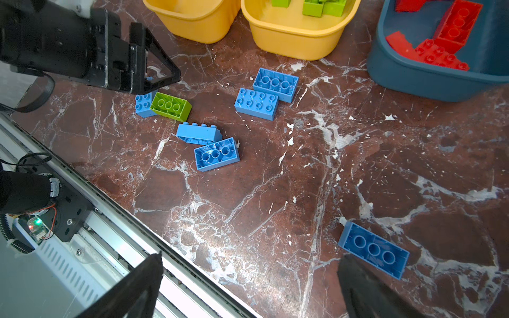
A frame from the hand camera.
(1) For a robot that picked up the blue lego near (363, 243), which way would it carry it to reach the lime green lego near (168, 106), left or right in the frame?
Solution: left
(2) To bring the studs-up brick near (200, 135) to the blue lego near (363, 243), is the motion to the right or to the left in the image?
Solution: right
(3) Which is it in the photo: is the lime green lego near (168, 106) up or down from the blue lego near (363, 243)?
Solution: up
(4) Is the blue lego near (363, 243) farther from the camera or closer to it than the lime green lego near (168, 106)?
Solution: closer
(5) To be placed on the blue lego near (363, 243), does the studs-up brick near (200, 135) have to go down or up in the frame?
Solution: down
